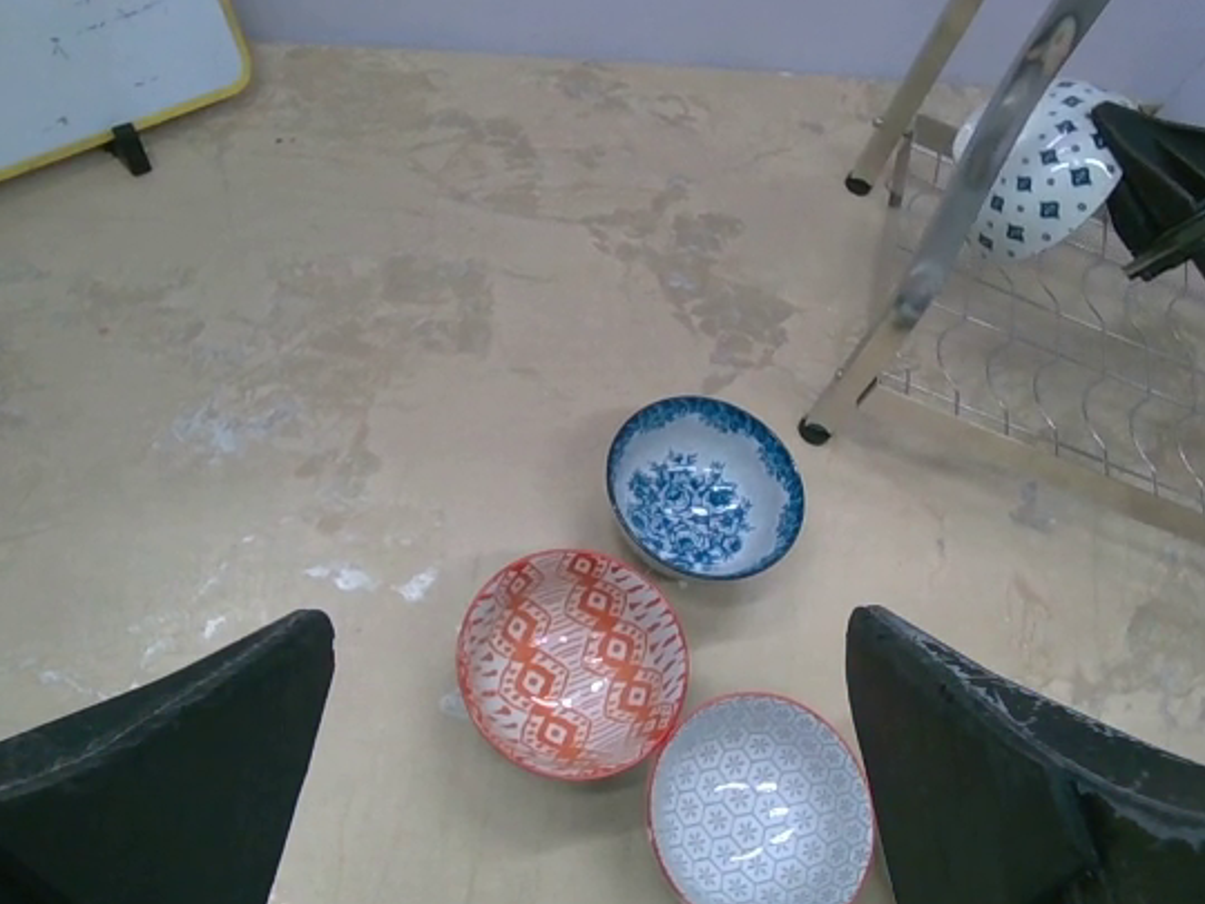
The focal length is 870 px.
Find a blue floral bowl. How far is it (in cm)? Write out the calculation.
Location: (706, 485)
Opposite edges: (706, 398), (706, 579)
Size in the image = 579 - 398 = 181 px
Physical size ≈ 10.9 cm
Depth = focal length × physical size / size in the image = 870 × 10.9 / 181 = 52.4 cm
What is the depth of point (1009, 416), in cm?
65.6
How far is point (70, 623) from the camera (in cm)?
44.0
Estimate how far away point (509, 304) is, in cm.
59.7
